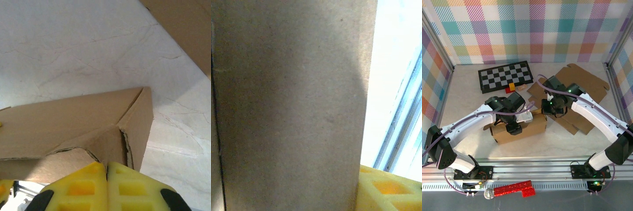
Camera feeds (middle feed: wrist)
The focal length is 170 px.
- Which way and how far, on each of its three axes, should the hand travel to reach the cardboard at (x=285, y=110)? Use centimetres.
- left 0.3 centimeters, up 4.8 centimeters, back 2.1 centimeters
